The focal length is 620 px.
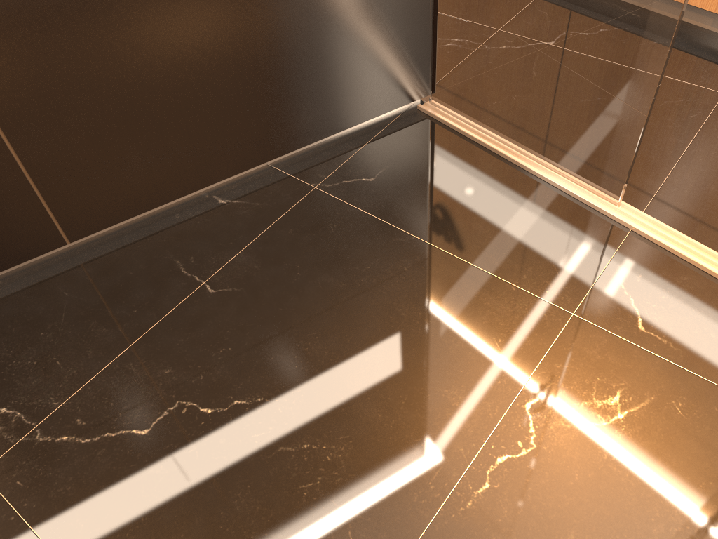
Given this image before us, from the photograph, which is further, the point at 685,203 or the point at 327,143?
the point at 327,143

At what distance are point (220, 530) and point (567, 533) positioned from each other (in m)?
0.81

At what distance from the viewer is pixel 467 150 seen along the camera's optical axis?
7.68 ft

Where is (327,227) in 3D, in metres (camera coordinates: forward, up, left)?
(2.13, 0.14, 0.11)

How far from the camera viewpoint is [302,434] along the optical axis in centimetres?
162

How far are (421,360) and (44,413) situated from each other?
1.06m

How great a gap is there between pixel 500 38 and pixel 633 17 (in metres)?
0.48

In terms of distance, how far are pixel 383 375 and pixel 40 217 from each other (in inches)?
47.1

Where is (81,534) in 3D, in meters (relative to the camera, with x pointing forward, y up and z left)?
(1.49, -0.64, 0.67)

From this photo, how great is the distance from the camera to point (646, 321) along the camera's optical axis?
178 centimetres

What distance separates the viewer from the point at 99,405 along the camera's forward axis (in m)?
1.73

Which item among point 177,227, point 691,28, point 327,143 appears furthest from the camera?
point 691,28

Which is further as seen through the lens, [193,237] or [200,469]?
[193,237]

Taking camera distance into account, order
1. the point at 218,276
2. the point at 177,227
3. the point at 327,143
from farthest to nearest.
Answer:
the point at 327,143 > the point at 177,227 > the point at 218,276

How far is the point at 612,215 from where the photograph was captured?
6.70 feet

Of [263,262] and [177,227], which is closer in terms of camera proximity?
[263,262]

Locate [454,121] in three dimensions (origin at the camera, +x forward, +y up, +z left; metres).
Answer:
(2.45, 0.58, -0.37)

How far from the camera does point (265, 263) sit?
2.03m

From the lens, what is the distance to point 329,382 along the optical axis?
172cm

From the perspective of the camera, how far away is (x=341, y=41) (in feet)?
6.98

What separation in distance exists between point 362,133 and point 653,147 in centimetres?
108

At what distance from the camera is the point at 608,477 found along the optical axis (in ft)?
4.90

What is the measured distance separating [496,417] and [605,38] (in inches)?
43.5
